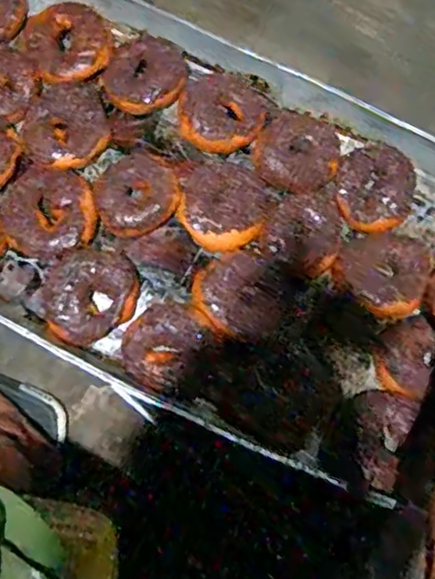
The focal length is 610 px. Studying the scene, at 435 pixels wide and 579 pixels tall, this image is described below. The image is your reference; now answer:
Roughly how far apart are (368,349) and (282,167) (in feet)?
0.720

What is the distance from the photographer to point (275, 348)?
26.99 inches

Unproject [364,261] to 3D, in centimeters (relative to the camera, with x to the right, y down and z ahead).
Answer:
(16.1, -3.5, 69.6)

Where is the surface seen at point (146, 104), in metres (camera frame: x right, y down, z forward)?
(-0.084, -0.219, 0.696)

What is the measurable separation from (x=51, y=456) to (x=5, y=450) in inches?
2.45

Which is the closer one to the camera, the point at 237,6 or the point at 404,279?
the point at 404,279

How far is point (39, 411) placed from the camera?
2.488ft

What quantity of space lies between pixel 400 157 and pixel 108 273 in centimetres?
36.0

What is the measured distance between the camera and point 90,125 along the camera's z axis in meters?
0.692

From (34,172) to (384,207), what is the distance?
1.311ft

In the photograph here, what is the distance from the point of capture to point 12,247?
2.159 feet

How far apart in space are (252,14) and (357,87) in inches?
8.28

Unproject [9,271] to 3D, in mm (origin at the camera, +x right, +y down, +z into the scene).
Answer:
(-231, -21, 668)

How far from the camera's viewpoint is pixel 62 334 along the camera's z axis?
639 mm

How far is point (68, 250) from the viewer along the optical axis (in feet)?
2.122

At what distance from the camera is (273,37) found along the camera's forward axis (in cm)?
96.4

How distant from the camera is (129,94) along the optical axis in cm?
69.6

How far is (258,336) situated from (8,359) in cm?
37.4

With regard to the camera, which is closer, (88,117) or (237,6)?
(88,117)

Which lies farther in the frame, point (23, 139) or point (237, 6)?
point (237, 6)

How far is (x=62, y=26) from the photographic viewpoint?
694 millimetres
